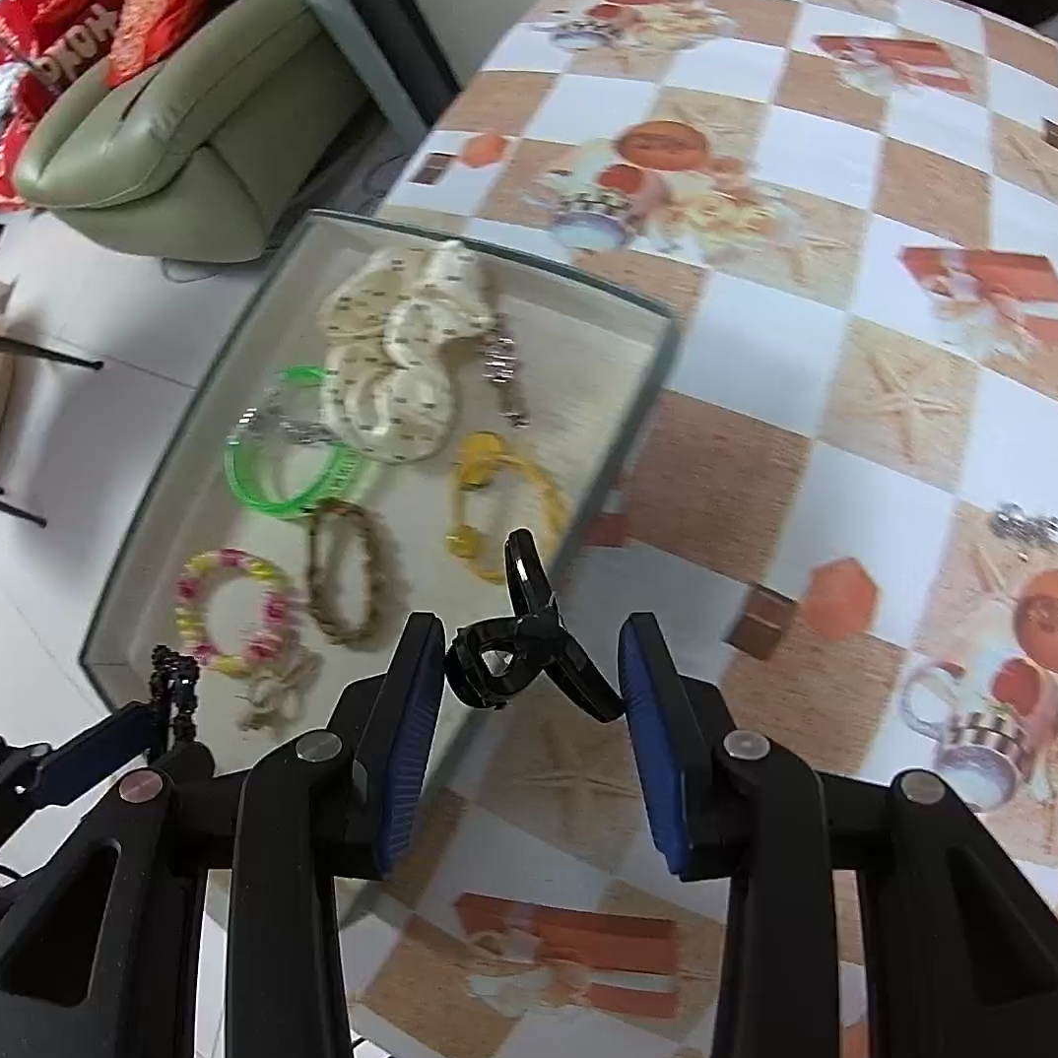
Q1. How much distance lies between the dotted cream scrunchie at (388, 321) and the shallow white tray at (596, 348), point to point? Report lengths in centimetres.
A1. 9.4

